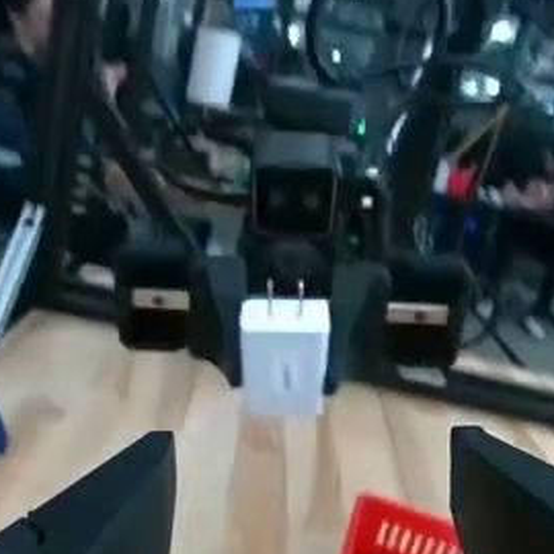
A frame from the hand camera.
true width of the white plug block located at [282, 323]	1.4 inches
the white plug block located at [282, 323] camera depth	10.8 inches
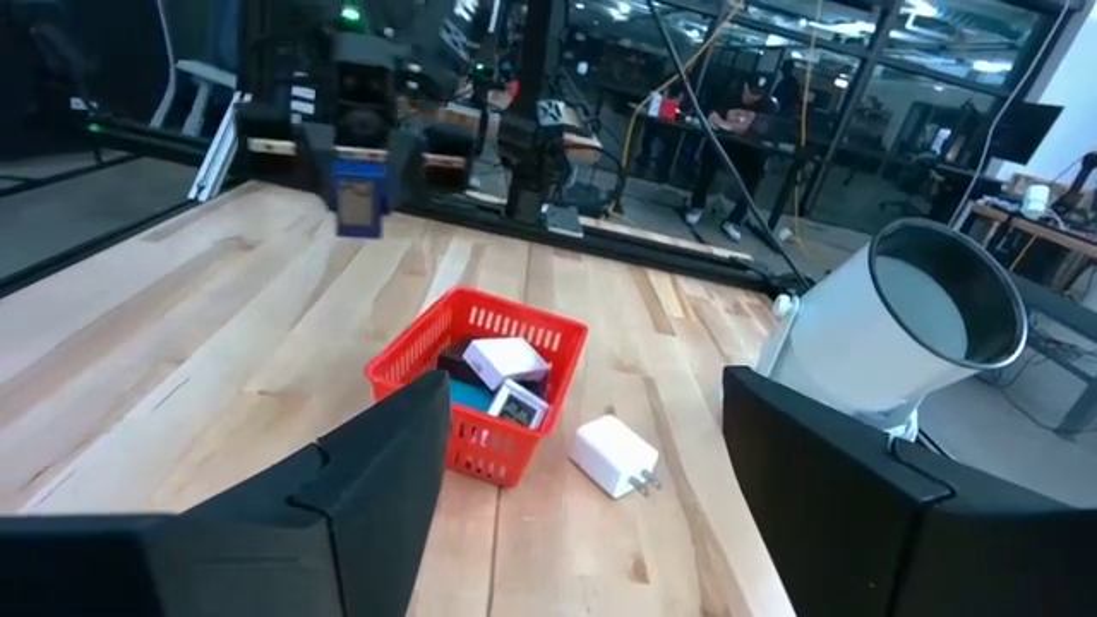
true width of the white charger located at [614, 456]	1.6 inches
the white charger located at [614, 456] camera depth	13.8 inches
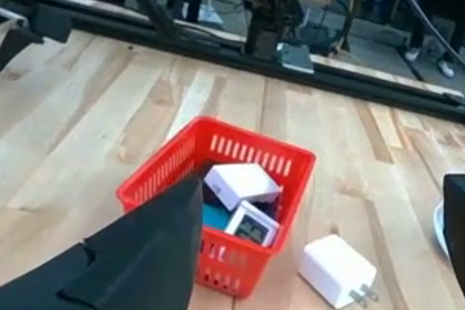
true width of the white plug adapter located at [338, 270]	2.3 inches
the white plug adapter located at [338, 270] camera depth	14.0 inches
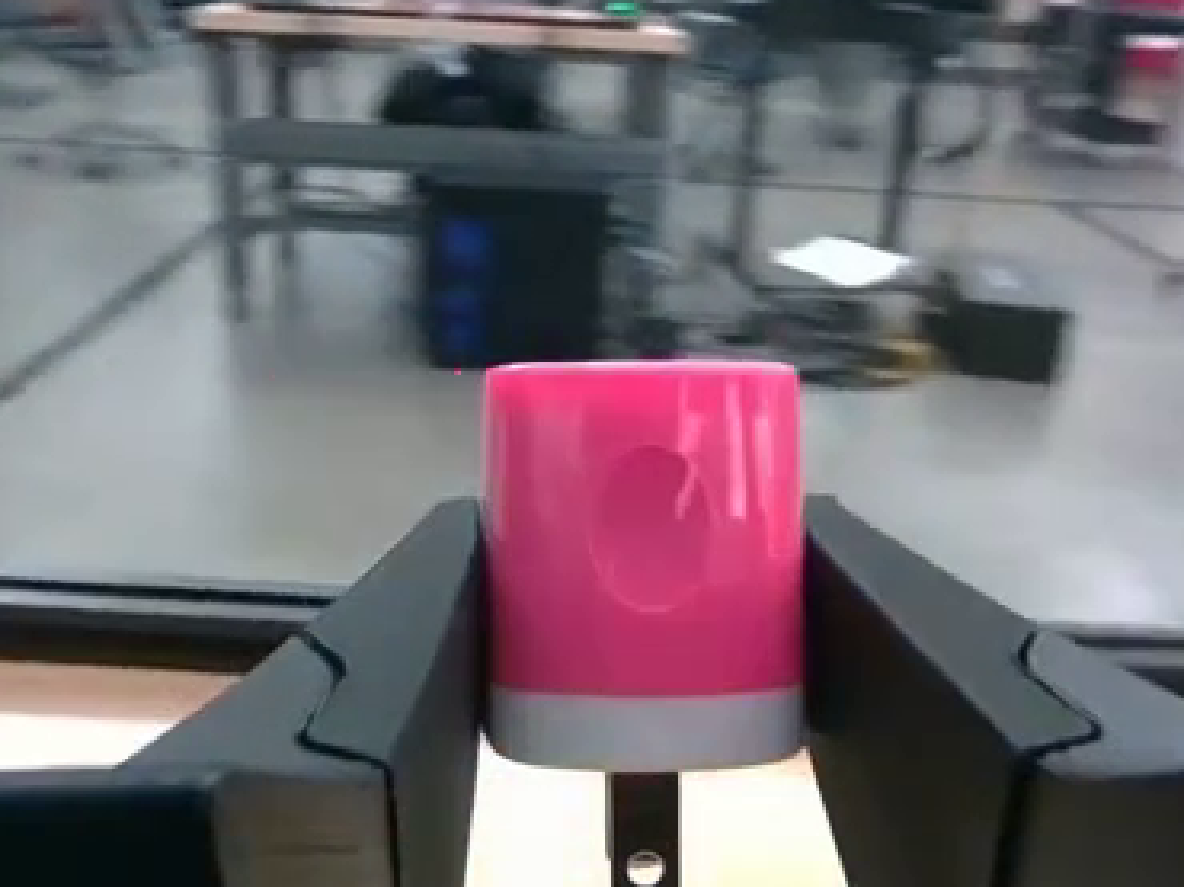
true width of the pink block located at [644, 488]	1.1 inches
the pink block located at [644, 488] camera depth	3.4 inches
